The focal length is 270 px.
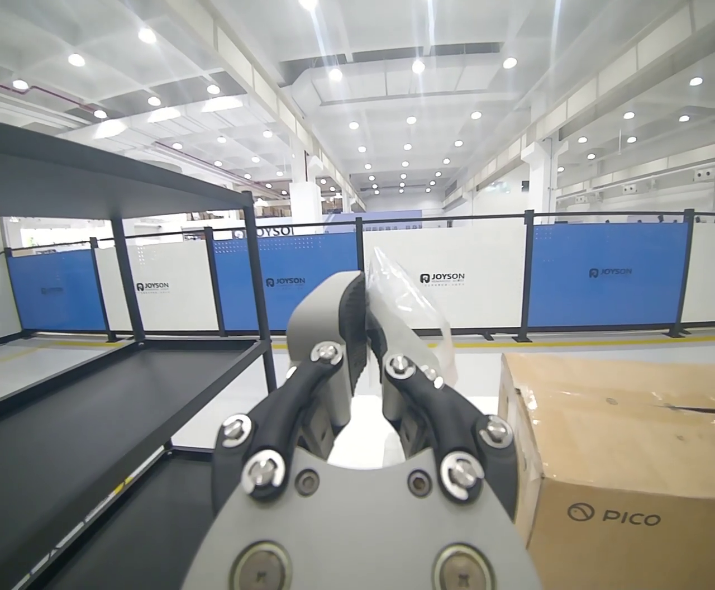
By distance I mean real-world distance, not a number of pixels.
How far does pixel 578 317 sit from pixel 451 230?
4.581ft

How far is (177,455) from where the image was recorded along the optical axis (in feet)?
2.453

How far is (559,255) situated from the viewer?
225.8cm

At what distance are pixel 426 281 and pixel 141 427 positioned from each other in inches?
89.18

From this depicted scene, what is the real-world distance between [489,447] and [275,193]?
727.0cm

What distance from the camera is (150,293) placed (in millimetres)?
2692

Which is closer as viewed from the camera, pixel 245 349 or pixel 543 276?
pixel 245 349

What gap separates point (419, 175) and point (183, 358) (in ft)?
21.693

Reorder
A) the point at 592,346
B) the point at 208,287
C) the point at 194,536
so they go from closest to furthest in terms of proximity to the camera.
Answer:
the point at 194,536
the point at 592,346
the point at 208,287

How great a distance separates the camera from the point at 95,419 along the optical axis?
0.363m

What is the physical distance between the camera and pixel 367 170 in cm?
637.0

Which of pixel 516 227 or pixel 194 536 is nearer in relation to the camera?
pixel 194 536

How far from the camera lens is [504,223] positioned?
2.259 meters

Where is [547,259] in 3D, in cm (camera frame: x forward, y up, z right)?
(227.7, 30.7, 158.3)

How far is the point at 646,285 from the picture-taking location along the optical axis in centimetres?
220.0

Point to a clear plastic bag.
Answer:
(407, 304)

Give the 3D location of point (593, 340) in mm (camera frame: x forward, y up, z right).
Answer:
(2271, -404, 2016)

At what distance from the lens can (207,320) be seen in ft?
8.819

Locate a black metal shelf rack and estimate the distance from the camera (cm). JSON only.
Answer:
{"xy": [113, 390], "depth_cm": 45.3}
